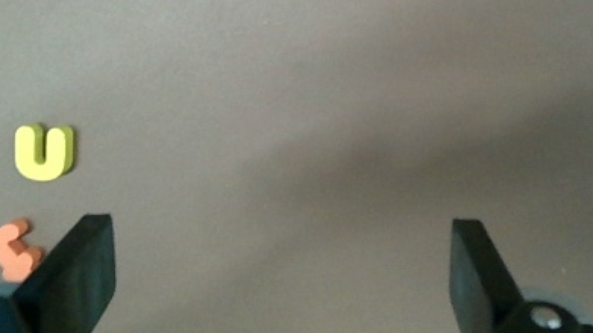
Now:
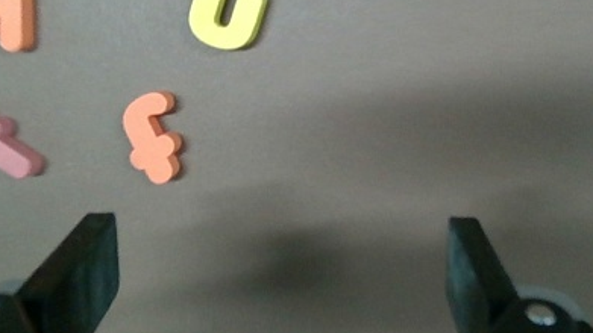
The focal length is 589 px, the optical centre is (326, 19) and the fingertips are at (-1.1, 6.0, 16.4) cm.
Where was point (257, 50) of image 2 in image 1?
[76, 172]
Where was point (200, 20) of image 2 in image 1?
[24, 163]
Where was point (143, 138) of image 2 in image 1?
[8, 259]
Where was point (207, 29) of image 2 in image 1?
[31, 168]
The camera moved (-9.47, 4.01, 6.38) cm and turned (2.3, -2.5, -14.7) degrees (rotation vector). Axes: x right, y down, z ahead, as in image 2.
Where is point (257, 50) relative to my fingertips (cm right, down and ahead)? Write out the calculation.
Same point in image 1: (76, 172)
Lens distortion: small
Without the rotation = (76, 172) rotated by (-2.3, 2.5, 14.7) degrees = (70, 129)
Parallax in x = 70 − 257 = -187 px
Pixels from centre = 70 − 326 = -256 px
Depth = (focal length × move right − pixels from centre × move ahead) / parallax = (589 × (-9.47) − (-256) × 6.38) / (-187) = (-5577.83 − (-1633.28)) / (-187) = -3944.55 / (-187) = 21.1 cm
Right of the camera = (x − centre x) × depth / focal length = (257 − 326) × 21.1 / 589 = -2.5 cm
Down from the camera = (y − centre y) × depth / focal length = (50 − 19) × 21.1 / 589 = 1.1 cm
From the fingertips = (right, down, depth) − fingertips = (-2.5, 1.1, 21.1) − (-1.1, 6.0, 16.4) = (-1.4, -4.9, 4.7) cm
Is that point where the fingertips would close? no
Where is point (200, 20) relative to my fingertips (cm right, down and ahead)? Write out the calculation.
Same point in image 1: (24, 163)
Lens distortion: small
Without the rotation = (24, 163) rotated by (-2.3, 2.5, 14.7) degrees = (24, 107)
Parallax in x = 24 − 200 = -176 px
Pixels from centre = 24 − 326 = -302 px
Depth = (focal length × move right − pixels from centre × move ahead) / parallax = (589 × (-9.47) − (-302) × 6.38) / (-176) = (-5577.83 − (-1926.76)) / (-176) = -3651.07 / (-176) = 20.7 cm
Right of the camera = (x − centre x) × depth / focal length = (200 − 326) × 20.7 / 589 = -4.4 cm
Down from the camera = (y − centre y) × depth / focal length = (20 − 19) × 20.7 / 589 = 0.0 cm
From the fingertips = (right, down, depth) − fingertips = (-4.4, 0.0, 20.7) − (-1.1, 6.0, 16.4) = (-3.3, -6.0, 4.3) cm
Is that point where the fingertips would close? no
